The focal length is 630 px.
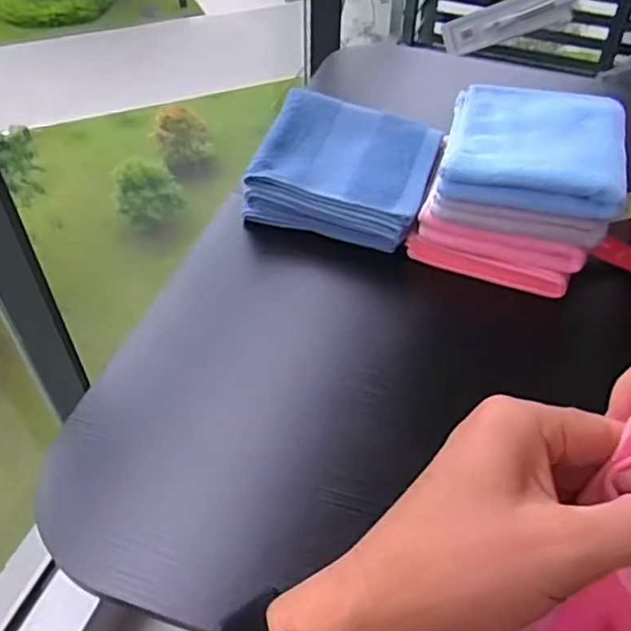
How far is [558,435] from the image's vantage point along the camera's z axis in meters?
0.246

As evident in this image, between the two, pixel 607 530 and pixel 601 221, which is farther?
pixel 601 221

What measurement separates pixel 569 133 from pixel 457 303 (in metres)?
0.270

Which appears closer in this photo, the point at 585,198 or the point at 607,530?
the point at 607,530

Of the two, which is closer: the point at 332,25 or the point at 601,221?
the point at 601,221

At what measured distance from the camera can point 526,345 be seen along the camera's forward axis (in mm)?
760

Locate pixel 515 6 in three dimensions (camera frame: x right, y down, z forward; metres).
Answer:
(0.658, -1.014, 2.090)

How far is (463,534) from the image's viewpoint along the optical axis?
0.710 ft

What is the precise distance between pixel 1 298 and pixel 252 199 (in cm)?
31.1

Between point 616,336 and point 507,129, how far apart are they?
10.22 inches

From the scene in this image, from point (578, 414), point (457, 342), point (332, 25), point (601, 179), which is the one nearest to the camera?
point (578, 414)

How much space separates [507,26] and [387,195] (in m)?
1.761

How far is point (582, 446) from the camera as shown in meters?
0.252

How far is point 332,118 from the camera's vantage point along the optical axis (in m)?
0.721

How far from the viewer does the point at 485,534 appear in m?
0.215

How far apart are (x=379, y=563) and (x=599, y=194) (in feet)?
1.458

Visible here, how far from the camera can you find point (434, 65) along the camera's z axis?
205.1cm

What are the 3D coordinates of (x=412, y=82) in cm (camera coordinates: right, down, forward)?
(31.6, -75.2, 206.1)

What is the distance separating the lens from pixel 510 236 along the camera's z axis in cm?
62.5

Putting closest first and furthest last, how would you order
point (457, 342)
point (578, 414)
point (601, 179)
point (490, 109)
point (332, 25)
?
point (578, 414) < point (601, 179) < point (490, 109) < point (457, 342) < point (332, 25)

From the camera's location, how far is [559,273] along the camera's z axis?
0.625 metres

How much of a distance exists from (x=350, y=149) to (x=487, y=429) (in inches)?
20.02

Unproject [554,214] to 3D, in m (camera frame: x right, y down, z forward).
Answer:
(0.224, -0.094, 0.590)
